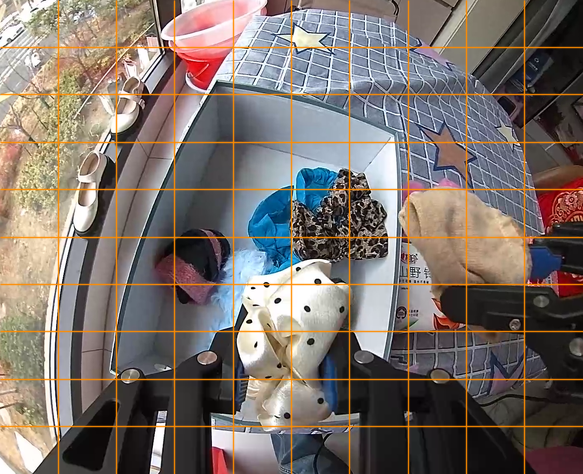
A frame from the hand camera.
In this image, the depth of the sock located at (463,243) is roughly 82 mm.
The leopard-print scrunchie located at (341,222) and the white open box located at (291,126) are 130 mm apart.
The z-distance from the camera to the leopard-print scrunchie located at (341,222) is 225 mm.
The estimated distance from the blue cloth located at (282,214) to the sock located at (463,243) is 186 mm.
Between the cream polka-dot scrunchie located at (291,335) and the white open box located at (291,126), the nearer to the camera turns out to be the cream polka-dot scrunchie.
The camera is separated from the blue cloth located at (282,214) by 251 mm.
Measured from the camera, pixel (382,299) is 203 mm away.
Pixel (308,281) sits 84 mm from the camera.
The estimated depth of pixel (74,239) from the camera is 538 mm.
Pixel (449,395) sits 54 mm from the camera.
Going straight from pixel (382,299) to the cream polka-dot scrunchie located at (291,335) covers 149 mm.
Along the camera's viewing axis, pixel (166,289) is 238 mm out.
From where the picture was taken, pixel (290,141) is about 298 mm away.
